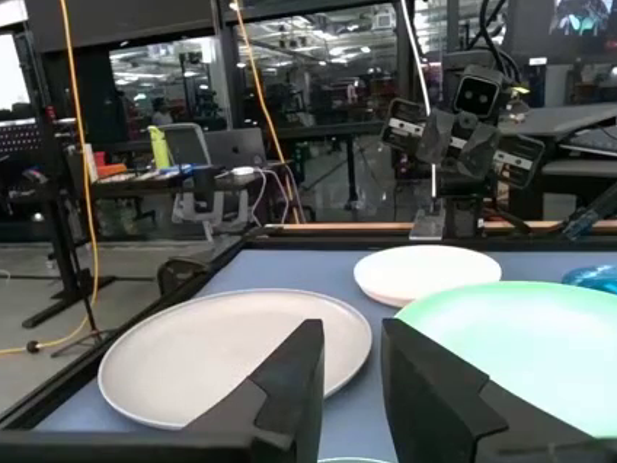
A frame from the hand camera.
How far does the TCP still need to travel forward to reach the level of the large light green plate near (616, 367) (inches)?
9.8
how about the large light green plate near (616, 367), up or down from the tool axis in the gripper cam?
down
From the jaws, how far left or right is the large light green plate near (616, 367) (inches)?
10.1 right
